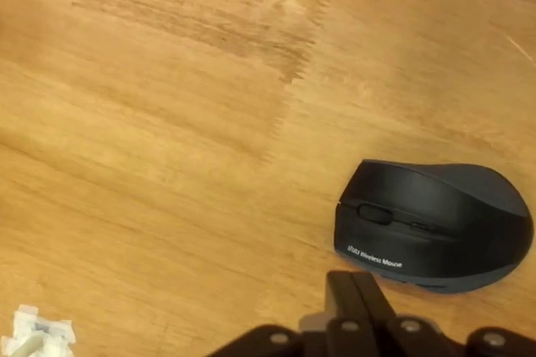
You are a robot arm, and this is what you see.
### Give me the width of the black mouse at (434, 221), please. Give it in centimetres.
6.4 centimetres

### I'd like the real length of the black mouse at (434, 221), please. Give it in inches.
4.0 inches

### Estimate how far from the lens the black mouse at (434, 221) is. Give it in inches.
9.7 inches

